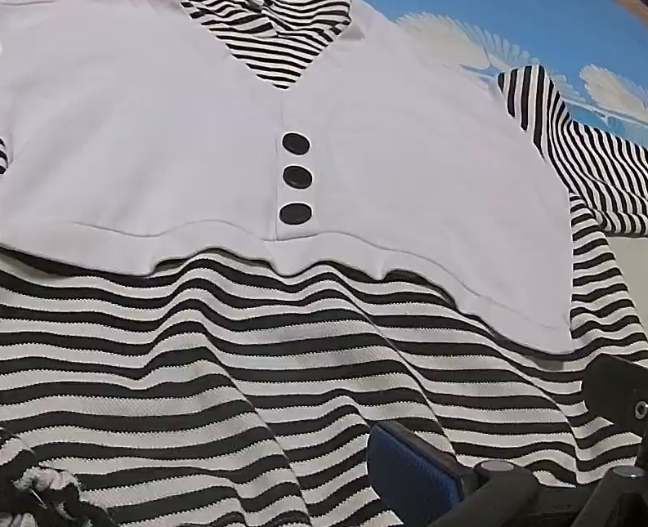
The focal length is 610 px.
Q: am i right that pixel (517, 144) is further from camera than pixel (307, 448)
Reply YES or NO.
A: YES.
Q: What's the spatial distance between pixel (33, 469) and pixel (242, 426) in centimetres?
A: Approximately 9.0 centimeters.
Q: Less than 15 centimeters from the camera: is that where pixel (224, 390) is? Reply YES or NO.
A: NO.
